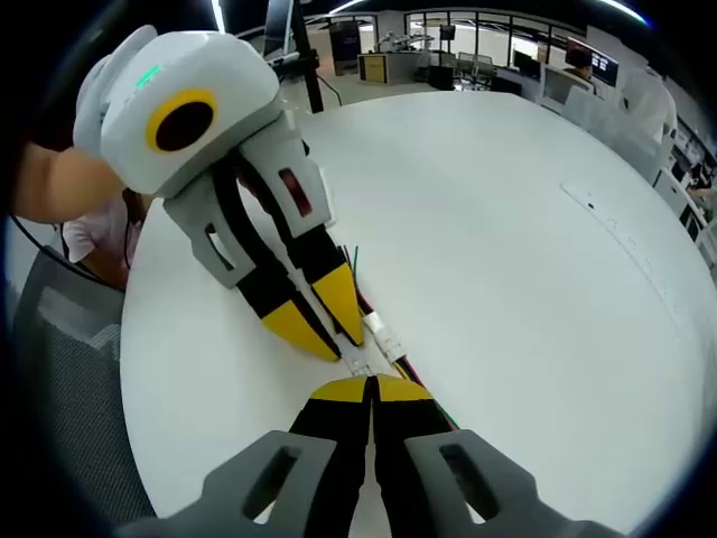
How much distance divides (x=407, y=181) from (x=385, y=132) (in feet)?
0.48

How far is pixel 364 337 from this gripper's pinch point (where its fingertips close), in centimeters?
2.5

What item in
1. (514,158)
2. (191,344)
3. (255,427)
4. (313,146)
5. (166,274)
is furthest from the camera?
(313,146)

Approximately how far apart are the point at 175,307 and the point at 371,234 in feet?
0.65

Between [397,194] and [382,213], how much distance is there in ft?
0.10

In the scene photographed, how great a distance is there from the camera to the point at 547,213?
7.67 inches

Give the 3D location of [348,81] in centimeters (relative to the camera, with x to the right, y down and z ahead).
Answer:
(-36.8, -403.0, 377.5)

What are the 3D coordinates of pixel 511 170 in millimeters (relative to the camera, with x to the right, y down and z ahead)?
(187, -131, 243)

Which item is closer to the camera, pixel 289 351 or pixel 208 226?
pixel 208 226

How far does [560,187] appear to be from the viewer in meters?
0.22

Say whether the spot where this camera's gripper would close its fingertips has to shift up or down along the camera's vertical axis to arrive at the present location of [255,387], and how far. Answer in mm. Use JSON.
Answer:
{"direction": "down", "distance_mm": 19}

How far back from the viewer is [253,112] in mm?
71

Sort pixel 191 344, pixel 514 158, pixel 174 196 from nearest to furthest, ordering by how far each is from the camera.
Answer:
pixel 174 196 < pixel 191 344 < pixel 514 158

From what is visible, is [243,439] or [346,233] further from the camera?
[346,233]

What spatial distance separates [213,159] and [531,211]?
0.885 ft

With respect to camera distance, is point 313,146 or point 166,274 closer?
point 166,274

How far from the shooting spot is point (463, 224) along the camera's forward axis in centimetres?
19.2

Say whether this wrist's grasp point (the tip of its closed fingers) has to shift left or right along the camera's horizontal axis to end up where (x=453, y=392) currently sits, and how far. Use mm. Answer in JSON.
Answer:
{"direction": "right", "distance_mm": 39}

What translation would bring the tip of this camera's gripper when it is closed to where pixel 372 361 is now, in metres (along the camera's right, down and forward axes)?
(-0.008, -0.002, 0.007)

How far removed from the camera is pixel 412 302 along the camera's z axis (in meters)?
0.15

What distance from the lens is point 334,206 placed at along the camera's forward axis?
0.22 m

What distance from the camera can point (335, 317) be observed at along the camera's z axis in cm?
12.4

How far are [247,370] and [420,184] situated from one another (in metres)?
0.23

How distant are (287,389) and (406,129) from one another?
378 mm

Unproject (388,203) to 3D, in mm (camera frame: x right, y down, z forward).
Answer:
(20, -65, 215)

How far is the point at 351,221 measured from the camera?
20.6 cm

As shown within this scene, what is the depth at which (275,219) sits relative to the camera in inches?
4.48
